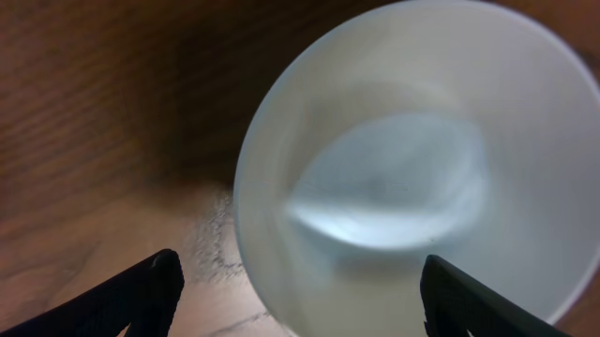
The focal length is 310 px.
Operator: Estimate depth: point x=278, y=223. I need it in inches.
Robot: 5.0 in.
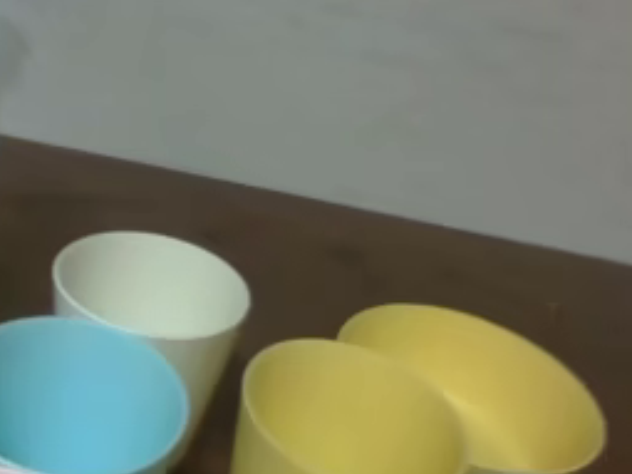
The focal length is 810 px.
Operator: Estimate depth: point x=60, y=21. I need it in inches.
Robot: 21.9 in.
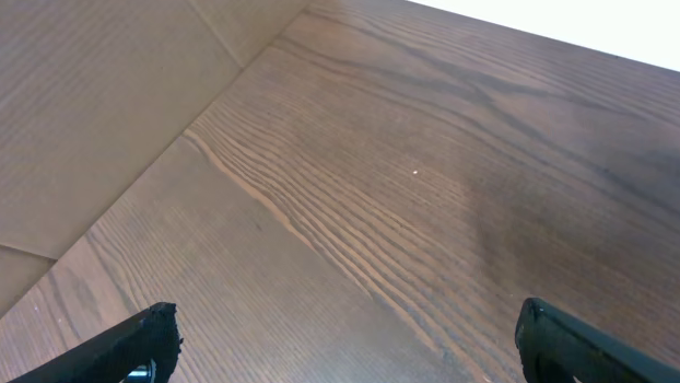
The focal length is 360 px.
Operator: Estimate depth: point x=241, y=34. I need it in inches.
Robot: 20.8 in.
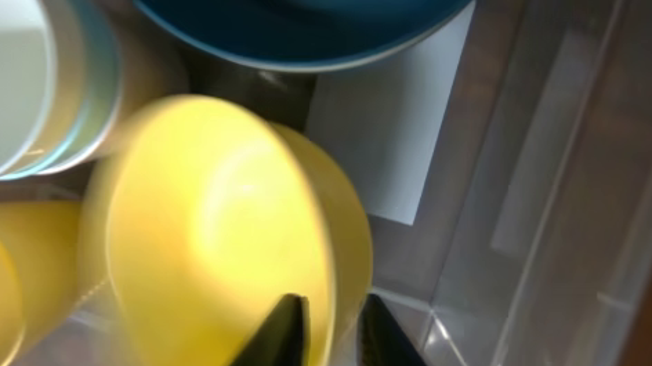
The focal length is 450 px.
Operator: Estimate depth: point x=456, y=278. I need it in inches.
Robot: 9.9 in.
